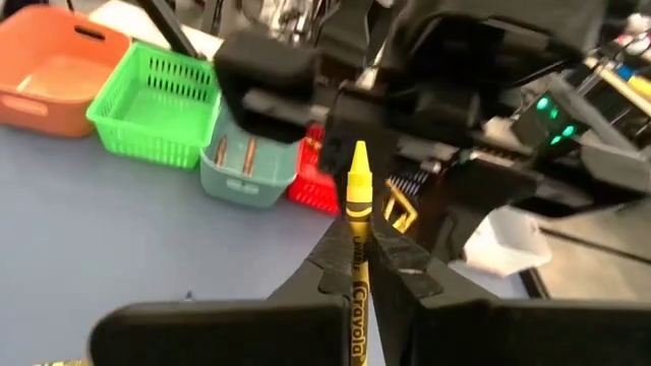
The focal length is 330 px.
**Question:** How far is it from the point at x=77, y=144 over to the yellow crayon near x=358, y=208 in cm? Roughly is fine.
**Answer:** 36 centimeters or so.

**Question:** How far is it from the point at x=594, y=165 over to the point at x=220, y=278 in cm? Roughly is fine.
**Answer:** 29 centimeters or so.

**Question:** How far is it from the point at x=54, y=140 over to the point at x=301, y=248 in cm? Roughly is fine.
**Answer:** 28 centimeters or so.

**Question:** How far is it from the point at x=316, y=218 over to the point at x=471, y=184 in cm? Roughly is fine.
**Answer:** 28 centimeters or so.

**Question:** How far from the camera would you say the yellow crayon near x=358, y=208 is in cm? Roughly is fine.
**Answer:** Maybe 10 centimeters.

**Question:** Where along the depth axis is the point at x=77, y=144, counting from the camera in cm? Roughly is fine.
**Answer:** Estimated at 34 centimeters.

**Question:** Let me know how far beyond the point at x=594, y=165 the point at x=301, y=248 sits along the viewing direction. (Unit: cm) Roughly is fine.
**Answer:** By about 24 centimeters.

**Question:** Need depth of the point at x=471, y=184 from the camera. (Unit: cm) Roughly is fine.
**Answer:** Roughly 14 centimeters.

